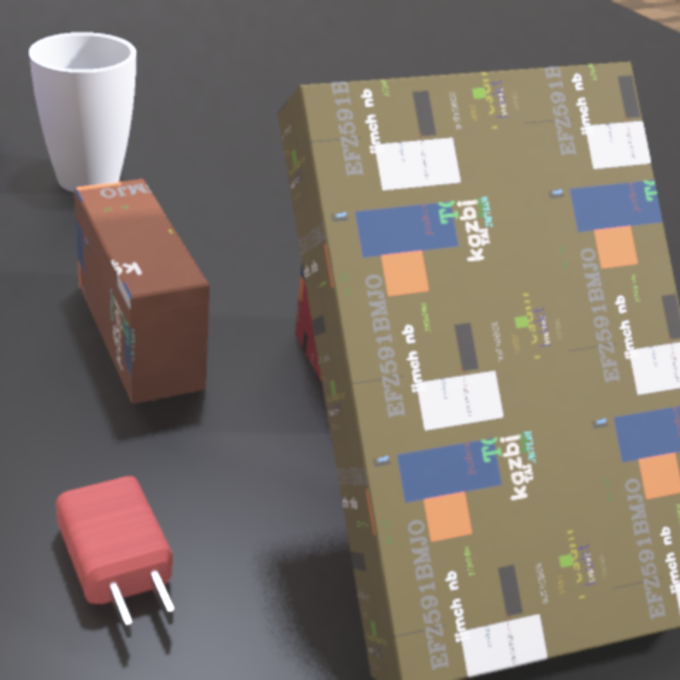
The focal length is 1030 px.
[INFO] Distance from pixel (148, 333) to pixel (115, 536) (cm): 8.4
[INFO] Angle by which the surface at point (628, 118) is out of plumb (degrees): 43
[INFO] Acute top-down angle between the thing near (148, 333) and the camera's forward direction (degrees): 29
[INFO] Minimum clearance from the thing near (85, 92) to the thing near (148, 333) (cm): 7.3
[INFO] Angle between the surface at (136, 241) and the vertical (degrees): 90
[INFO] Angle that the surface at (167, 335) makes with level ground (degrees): 90
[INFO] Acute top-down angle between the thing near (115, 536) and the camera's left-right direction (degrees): 62
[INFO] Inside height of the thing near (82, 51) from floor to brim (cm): 6.0
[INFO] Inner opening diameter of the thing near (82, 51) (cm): 4.6
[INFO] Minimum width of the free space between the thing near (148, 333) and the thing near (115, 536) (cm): 5.2
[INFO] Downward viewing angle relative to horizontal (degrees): 36
